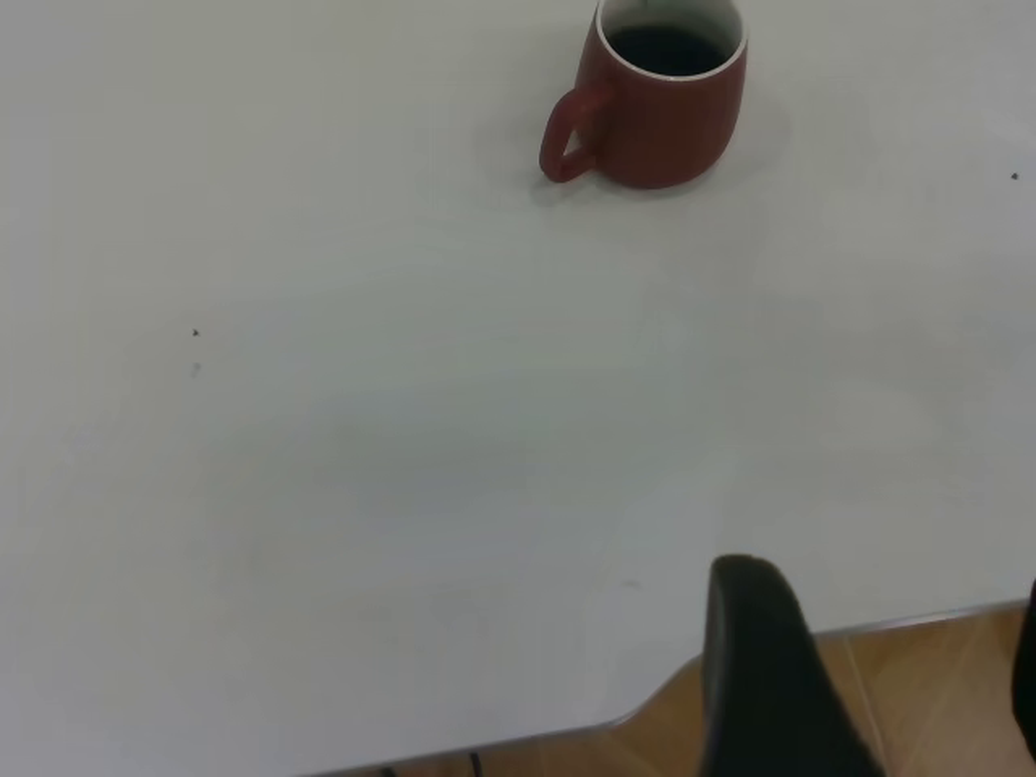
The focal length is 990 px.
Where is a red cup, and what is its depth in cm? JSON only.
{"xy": [662, 99], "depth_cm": 50.8}
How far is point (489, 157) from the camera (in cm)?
59.5
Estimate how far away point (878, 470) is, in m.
0.506
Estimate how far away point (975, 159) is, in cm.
59.8
